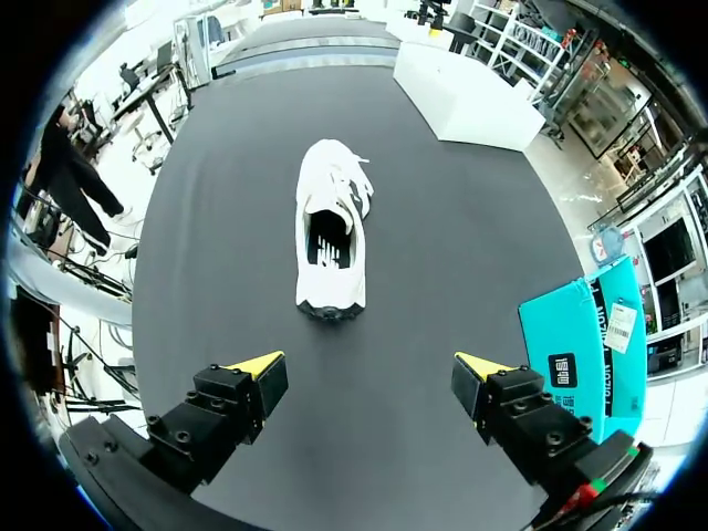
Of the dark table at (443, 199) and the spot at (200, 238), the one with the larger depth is the dark table at (443, 199).
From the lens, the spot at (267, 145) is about 391 millimetres away.
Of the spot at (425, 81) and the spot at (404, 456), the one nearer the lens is the spot at (404, 456).
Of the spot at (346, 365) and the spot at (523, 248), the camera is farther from the spot at (523, 248).
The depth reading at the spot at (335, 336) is 294 millimetres.
